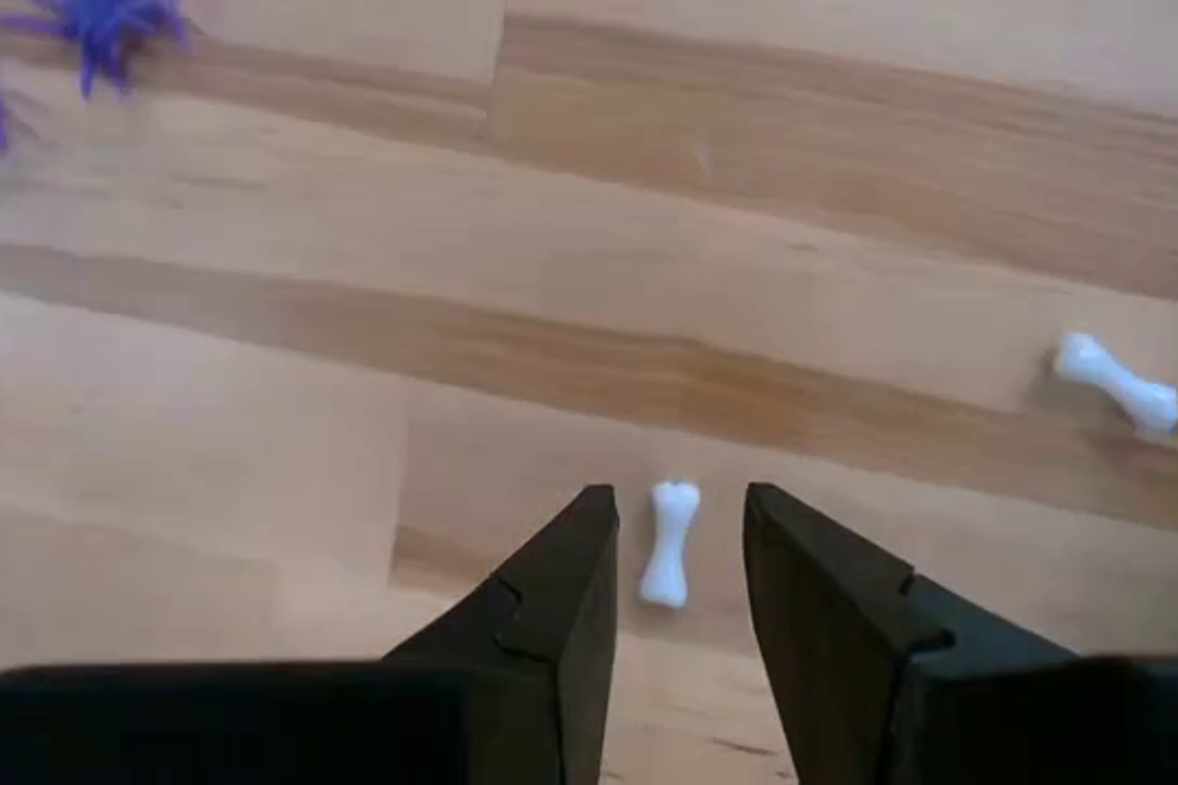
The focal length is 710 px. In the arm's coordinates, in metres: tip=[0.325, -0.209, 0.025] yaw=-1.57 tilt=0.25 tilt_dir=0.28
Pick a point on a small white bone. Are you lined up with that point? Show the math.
Small white bone: at (666, 541)
Where the gripper would land: (686, 466)
Gap right in the picture ≈ -0.003 m
Gap up in the picture ≈ -0.016 m
Picture right, in the arm's axes = (cos(yaw), sin(yaw)) = (cos(-1.57), sin(-1.57)) = (0.001, -1.000)
Picture up, in the arm's axes = (-sin(yaw), cos(yaw)) = (1.000, 0.001)
Move = gap right × picture right + gap up × picture up = -0.003 × (0.001, -1.000) + (-0.016) × (1.000, 0.001) = (-0.016, 0.003) m
Target = tip + move = (0.325, -0.209) + (-0.016, 0.003) = (0.309, -0.206) m
Length of the move = √((-0.016)² + 0.003²) = 0.016 m
Lined up (within 0.02 m)? 0.016 < 0.02, so yes
